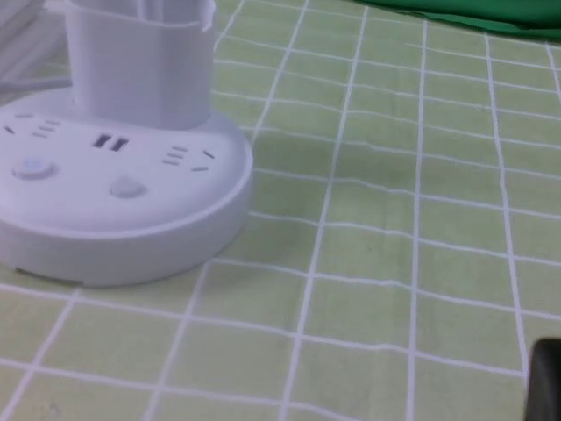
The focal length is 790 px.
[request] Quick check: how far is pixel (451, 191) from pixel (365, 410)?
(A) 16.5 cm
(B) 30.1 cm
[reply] A
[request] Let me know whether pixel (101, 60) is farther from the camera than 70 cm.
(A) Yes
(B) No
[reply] B
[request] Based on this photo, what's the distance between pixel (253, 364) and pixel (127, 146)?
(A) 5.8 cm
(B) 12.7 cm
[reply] B
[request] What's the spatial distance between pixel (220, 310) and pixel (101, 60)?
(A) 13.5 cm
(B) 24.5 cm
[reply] A
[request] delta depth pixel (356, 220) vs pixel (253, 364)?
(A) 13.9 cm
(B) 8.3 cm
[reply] B
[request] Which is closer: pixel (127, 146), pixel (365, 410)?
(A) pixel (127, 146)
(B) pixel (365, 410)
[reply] B
